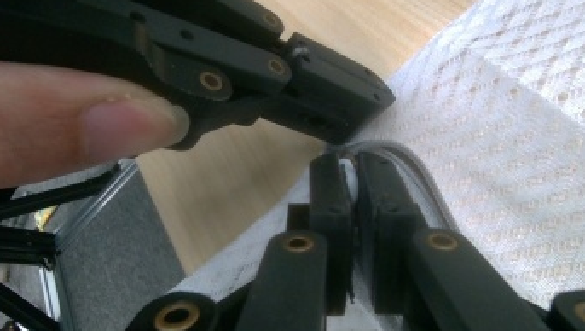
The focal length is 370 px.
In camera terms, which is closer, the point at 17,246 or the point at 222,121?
the point at 222,121

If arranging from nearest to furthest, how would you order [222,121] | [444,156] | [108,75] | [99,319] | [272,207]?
[108,75], [222,121], [444,156], [272,207], [99,319]

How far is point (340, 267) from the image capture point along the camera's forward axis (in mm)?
74

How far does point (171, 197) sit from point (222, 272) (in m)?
0.05

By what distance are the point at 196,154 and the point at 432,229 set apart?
0.415 feet

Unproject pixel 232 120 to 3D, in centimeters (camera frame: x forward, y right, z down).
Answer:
(9.7, -1.5, -1.2)

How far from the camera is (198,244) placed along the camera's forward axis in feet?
0.52

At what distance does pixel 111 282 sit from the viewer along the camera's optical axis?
107.2 cm

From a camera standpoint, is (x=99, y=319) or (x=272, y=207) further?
(x=99, y=319)

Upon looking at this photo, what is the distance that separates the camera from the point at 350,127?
0.342 ft

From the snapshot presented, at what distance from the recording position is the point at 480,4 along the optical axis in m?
0.13

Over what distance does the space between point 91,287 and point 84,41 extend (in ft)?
4.05

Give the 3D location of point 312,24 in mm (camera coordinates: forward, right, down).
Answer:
(168, 10, -64)

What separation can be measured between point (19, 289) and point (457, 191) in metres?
1.49

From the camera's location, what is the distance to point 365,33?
151 mm

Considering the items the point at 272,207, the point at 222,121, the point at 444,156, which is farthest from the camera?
the point at 272,207

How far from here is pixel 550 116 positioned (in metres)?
0.10

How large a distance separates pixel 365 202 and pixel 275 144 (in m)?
0.08

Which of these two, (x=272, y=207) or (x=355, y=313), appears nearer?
(x=355, y=313)

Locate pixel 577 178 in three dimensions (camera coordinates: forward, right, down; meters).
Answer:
(0.097, 0.078, 0.004)

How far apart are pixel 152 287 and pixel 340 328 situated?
99.1 centimetres

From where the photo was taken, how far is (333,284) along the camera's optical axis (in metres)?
0.07

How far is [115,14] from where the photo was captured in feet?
0.23
